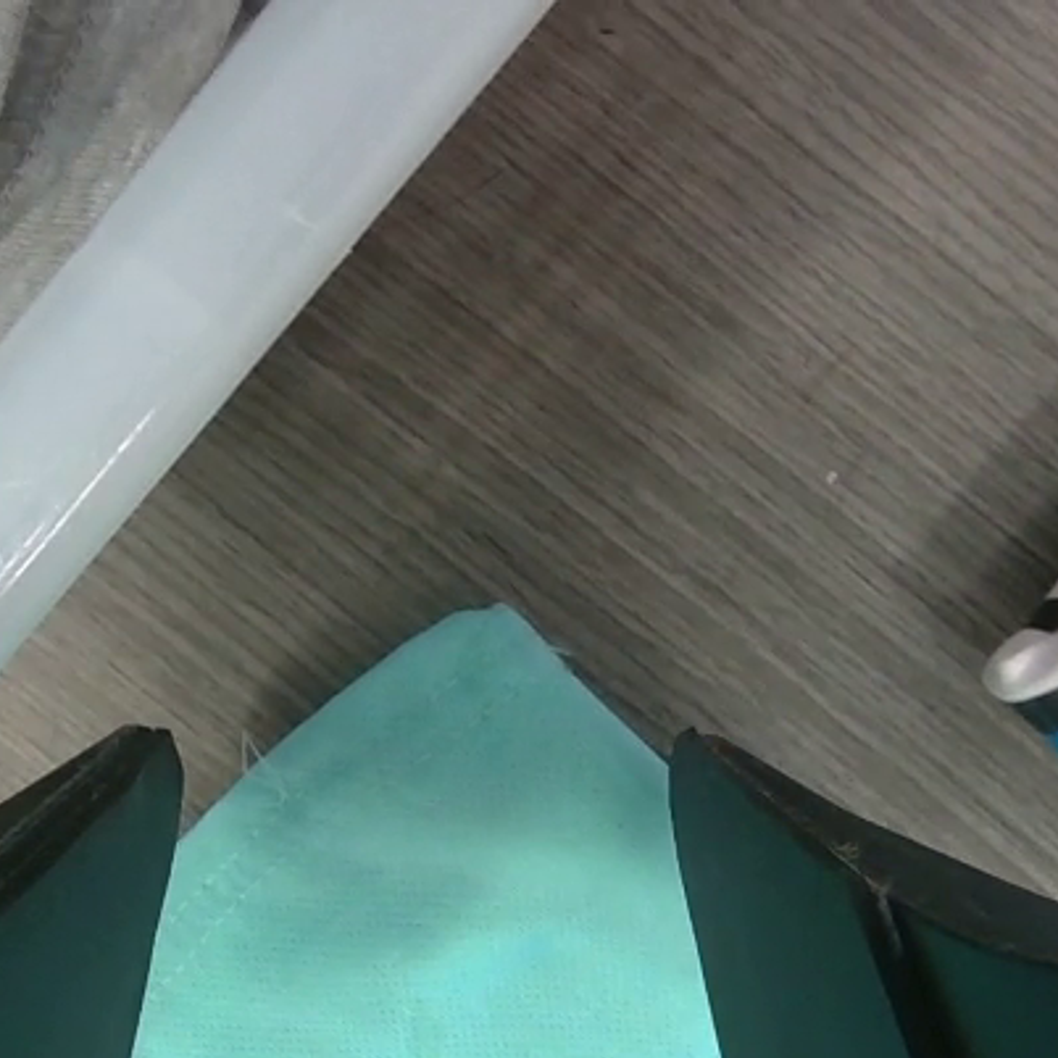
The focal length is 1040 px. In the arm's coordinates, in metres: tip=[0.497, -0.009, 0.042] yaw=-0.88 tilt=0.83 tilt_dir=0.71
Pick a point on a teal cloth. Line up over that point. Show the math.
Teal cloth: at (425, 1046)
Going straight down, the gripper lands at: (428, 740)
Offset right in the image ≈ -0.001 m
Offset up in the image ≈ -0.053 m
Image right, in the arm's axes = (cos(yaw), sin(yaw)) = (cos(-0.88), sin(-0.88)) = (0.637, -0.771)
Image up, in the arm's axes = (-sin(yaw), cos(yaw)) = (0.771, 0.637)
Move = offset right × image right + offset up × image up = -0.001 × (0.637, -0.771) + (-0.053) × (0.771, 0.637) = (-0.041, -0.033) m
Target = tip + move = (0.497, -0.009) + (-0.041, -0.033) = (0.456, -0.042) m
Length of the move = √((-0.041)² + (-0.033)²) = 0.053 m
Lined up already (within 0.02 m)? 0.053 ≥ 0.02, so no
